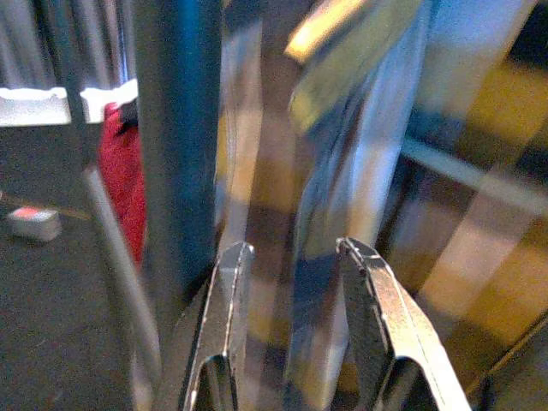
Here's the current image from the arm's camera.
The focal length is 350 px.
At what distance from the camera does pixel (188, 59) appear?
a) 8.1 cm
b) 16.9 cm
c) 3.9 cm
d) 35.1 cm
Answer: a) 8.1 cm
What's the distance from my viewpoint to pixel (223, 348)?
a) 3.8 cm
b) 7.0 cm
c) 12.9 cm
Answer: b) 7.0 cm
How distant is pixel (438, 391) from pixel (184, 42)?
a) 4.9 cm
b) 8.8 cm
c) 28.6 cm
d) 15.9 cm
Answer: b) 8.8 cm
Pixel (203, 342) is how far from the camera?
a) 7.2 cm
b) 12.0 cm
Answer: a) 7.2 cm
what depth is pixel (176, 92) at
a) 38.8 cm
b) 14.2 cm
c) 23.4 cm
d) 8.6 cm
Answer: d) 8.6 cm
Please tell me the depth of pixel (389, 332) as seen from the camera.
a) 5.0 cm
b) 3.4 cm
c) 7.3 cm
d) 2.3 cm
Answer: c) 7.3 cm
